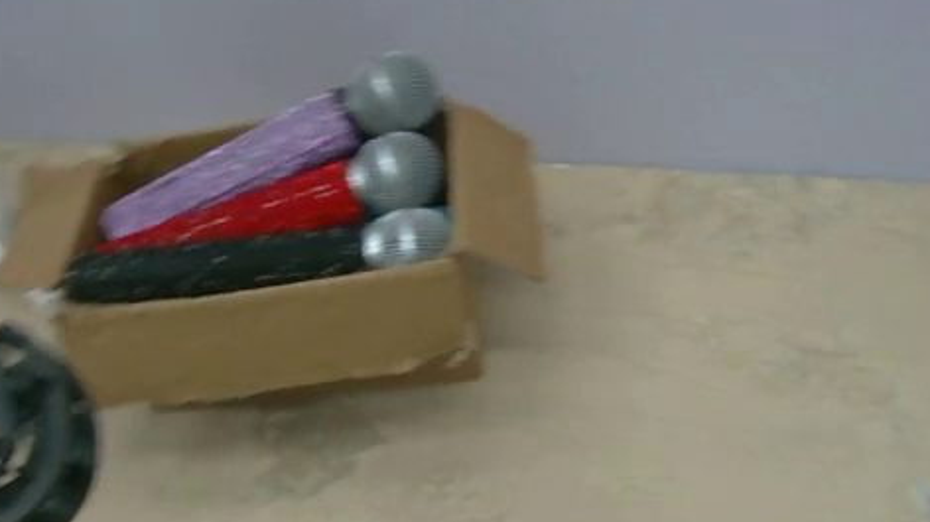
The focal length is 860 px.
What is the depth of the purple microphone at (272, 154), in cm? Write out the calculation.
True size ≈ 23.7 cm
Opposite edges: (108, 237), (433, 75)
Size in pixels = √((433 − 108)² + (237 − 75)²) = 363 px
Distance from the camera = focal length × true size / size in pixels = 860 × 23.7 / 363 = 56.1 cm
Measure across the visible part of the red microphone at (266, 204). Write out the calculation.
True size ≈ 23.2 cm
Opposite edges: (96, 247), (442, 160)
Size in pixels = √((442 − 96)² + (247 − 160)²) = 357 px
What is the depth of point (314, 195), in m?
0.519
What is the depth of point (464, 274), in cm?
48.7
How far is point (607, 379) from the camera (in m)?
0.572
